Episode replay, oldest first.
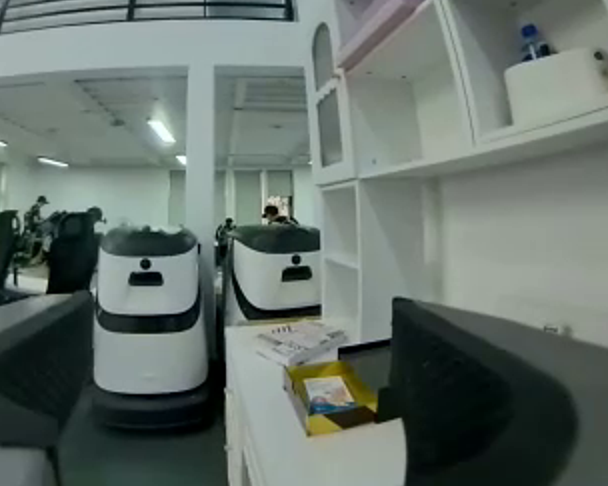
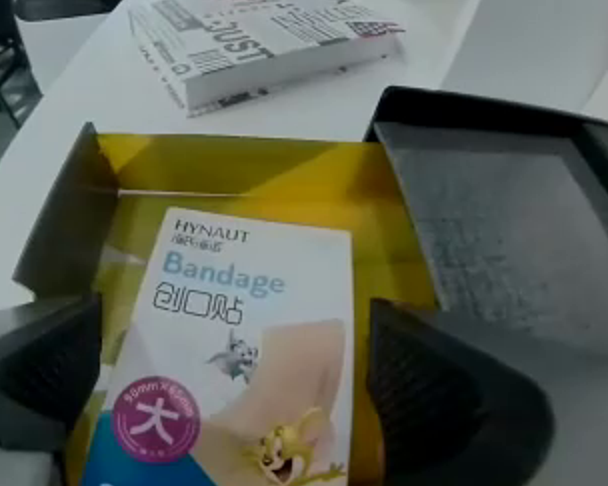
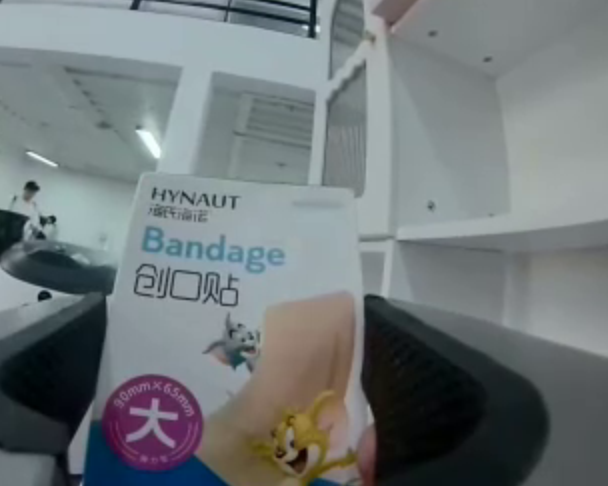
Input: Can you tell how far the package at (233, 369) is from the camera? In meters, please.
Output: 0.09
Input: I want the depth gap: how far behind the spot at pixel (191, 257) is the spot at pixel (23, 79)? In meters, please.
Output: 1.90
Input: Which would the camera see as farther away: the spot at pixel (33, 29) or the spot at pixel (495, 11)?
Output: spot at pixel (33, 29)
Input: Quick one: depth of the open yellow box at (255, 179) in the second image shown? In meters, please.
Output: 0.15
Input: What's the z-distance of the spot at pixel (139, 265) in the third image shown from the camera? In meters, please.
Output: 0.08
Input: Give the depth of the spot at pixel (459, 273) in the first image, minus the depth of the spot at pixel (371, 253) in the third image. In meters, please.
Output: 0.48
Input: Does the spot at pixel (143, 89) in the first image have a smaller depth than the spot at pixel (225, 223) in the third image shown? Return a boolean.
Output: False
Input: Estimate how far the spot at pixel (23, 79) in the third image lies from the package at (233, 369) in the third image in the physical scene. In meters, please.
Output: 3.88
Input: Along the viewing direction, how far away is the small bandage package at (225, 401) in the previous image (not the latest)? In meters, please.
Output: 0.11
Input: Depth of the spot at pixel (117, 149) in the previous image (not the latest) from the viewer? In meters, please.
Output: 0.12
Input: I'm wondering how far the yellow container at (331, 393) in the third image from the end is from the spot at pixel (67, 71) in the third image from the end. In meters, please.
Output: 2.80
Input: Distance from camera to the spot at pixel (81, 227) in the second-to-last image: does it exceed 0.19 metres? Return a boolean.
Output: False
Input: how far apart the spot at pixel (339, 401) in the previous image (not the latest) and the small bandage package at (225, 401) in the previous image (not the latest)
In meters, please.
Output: 0.04
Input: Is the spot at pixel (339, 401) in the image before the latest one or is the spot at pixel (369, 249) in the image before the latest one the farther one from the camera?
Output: spot at pixel (369, 249) in the image before the latest one
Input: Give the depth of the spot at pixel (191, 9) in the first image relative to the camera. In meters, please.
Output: 2.11
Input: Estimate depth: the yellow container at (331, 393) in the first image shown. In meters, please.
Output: 0.68
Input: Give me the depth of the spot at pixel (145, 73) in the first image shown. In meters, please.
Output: 1.99
